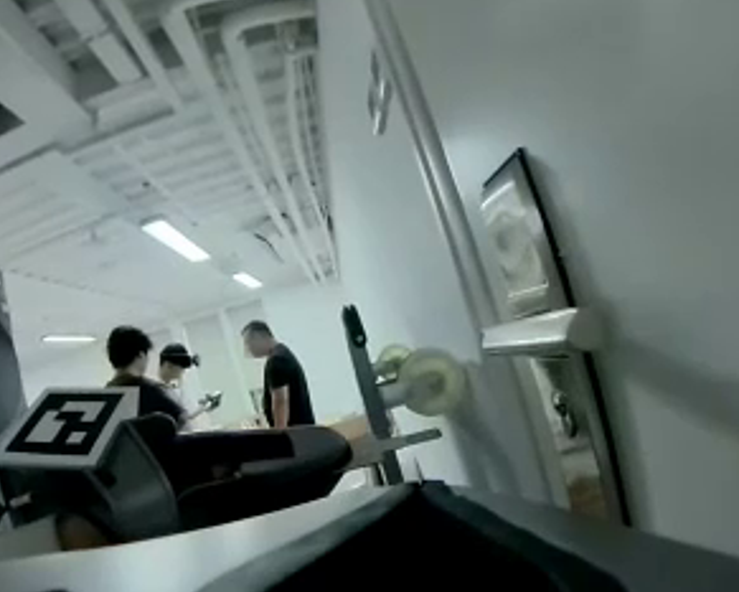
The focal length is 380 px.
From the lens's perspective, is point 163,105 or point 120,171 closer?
point 163,105

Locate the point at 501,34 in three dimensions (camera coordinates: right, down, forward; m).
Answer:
(0.087, -0.183, 0.224)

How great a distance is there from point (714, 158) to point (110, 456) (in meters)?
0.291

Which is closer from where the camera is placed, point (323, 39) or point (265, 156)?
point (323, 39)

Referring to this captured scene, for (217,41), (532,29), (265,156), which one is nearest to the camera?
(532,29)

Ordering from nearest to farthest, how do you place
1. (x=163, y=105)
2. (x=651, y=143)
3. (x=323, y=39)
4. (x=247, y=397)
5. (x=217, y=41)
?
(x=651, y=143), (x=323, y=39), (x=217, y=41), (x=163, y=105), (x=247, y=397)

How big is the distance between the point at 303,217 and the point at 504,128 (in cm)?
314.9

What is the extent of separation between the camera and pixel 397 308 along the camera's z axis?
3.873ft

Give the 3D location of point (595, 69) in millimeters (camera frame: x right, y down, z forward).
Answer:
(114, -118, 159)

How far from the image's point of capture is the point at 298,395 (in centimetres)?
256.5

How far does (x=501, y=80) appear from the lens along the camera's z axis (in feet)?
0.801

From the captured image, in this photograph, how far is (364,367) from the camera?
0.600m

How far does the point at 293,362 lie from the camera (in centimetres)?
263.8

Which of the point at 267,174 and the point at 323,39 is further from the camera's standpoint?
the point at 267,174

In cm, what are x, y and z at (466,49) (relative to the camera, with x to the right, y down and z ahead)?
(7.5, -20.4, 27.5)

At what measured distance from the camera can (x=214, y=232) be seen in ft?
11.379

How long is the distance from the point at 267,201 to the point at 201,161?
0.584 m

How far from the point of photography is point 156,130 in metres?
1.881

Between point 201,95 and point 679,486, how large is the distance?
6.173 ft

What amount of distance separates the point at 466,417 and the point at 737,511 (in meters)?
0.639

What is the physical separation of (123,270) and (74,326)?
5.395 ft

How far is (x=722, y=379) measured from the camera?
133mm

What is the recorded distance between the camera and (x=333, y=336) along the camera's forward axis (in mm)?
5161
